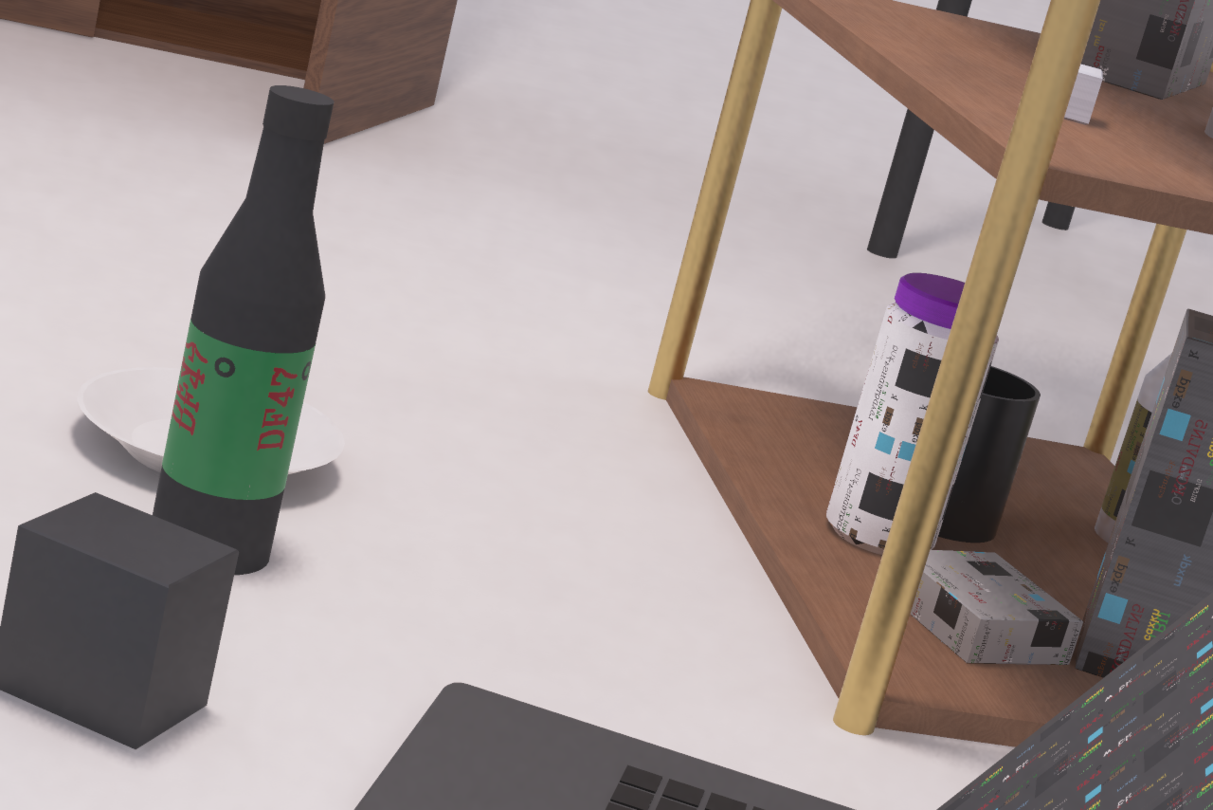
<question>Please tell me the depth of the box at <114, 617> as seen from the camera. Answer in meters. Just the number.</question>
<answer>0.94</answer>
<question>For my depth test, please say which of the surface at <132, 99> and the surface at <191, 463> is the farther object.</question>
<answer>surface at <132, 99></answer>
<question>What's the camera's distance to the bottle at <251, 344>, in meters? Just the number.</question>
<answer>1.09</answer>
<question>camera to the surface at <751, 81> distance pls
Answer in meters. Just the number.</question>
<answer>1.49</answer>
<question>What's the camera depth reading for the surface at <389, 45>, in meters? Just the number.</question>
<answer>2.06</answer>
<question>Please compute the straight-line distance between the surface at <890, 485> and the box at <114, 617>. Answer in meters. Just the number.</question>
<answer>0.52</answer>
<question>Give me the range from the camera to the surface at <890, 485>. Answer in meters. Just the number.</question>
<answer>1.31</answer>
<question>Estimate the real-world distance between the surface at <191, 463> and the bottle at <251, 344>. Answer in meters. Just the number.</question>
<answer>0.07</answer>
